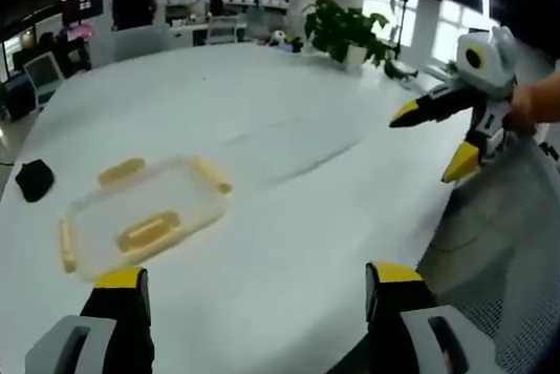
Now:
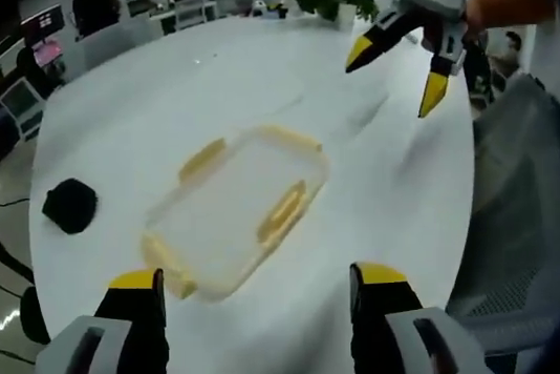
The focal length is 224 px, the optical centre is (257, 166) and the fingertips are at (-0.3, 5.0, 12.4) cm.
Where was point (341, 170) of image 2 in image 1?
[240, 213]
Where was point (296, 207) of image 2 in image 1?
[165, 234]
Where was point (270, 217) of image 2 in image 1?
[126, 234]
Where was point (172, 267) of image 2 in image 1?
[67, 246]
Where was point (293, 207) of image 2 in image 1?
[159, 233]
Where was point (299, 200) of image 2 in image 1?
[169, 228]
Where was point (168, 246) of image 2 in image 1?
[73, 231]
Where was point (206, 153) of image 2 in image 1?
[123, 168]
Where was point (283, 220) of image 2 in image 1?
[147, 241]
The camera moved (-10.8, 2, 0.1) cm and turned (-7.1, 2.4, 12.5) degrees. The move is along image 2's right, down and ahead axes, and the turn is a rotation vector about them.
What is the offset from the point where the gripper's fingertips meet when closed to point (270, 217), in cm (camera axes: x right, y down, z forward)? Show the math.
Match in image 1: (126, 234)
Lens distortion: too large to triangulate
Depth by eye ≈ 15.5 cm
Right of the camera = (x - centre x) * depth / focal length = (270 - 257) * 15.5 / 224 = 0.9 cm
Down from the camera = (y - centre y) * depth / focal length = (217 - 166) * 15.5 / 224 = 3.5 cm
From the fingertips = (right, down, depth) - fingertips = (0.9, 3.5, 15.5) - (-0.3, 5.0, 12.4) = (1.2, -1.5, 3.1) cm
Would the fingertips close on that exact spot? no
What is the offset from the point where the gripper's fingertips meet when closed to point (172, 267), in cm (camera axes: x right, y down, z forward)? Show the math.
Match in image 1: (67, 246)
Lens distortion: too large to triangulate
Depth by eye ≈ 15.6 cm
Right of the camera ≈ -6.8 cm
Down from the camera ≈ 8.0 cm
From the fingertips = (right, down, depth) - fingertips = (-6.8, 8.0, 15.6) - (-0.3, 5.0, 12.4) = (-6.5, 3.0, 3.2) cm
Would the fingertips close on that exact spot? no
